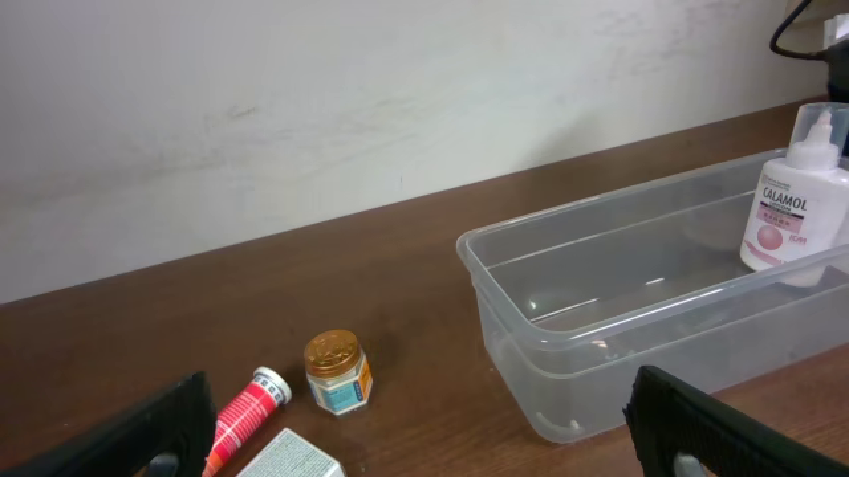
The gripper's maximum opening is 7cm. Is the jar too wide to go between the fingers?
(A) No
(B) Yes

A

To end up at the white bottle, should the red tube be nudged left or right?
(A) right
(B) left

A

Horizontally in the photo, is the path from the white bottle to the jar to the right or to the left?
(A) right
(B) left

B

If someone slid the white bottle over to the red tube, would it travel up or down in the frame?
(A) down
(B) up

A

